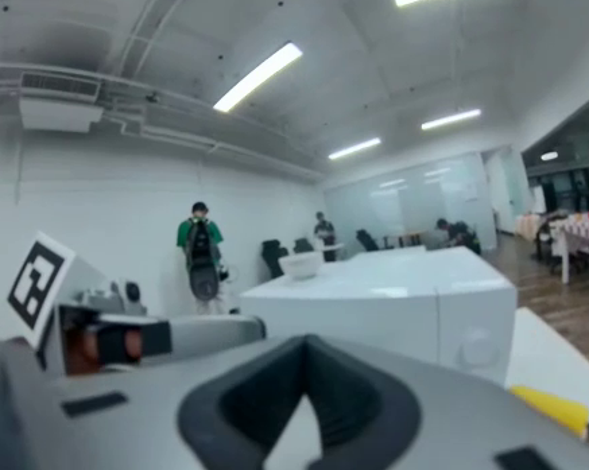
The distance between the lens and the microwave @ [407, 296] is 0.24 m.
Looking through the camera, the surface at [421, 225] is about 4.50 m away.
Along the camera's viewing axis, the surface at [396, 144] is 4.75 m out.
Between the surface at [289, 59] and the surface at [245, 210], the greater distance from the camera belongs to the surface at [245, 210].
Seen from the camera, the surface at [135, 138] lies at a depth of 2.50 m.
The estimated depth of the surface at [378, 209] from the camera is 5.18 m.
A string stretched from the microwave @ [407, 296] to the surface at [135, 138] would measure 3.77 m.
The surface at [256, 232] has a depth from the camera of 4.02 m.
